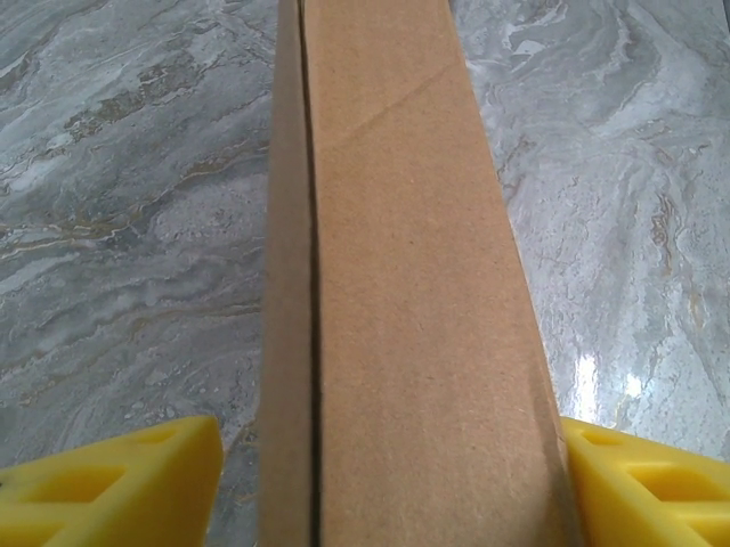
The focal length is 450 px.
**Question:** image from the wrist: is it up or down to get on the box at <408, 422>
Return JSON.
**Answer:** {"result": "up"}

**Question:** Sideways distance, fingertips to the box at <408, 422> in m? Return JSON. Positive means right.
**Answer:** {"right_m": 0.005}

